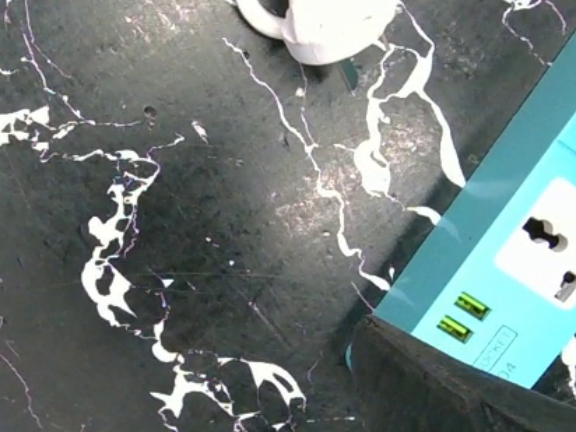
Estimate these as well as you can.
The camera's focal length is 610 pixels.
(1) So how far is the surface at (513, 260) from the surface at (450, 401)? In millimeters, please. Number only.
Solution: 120
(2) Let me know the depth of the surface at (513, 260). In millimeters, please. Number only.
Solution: 210
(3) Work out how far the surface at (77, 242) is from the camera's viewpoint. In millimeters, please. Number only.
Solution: 211
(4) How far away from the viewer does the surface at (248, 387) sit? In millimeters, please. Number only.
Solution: 235
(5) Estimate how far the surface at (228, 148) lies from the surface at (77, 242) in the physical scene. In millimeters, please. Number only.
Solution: 64
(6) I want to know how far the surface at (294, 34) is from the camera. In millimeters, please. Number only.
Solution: 182
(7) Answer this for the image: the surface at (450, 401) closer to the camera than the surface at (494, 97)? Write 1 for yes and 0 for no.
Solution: 1
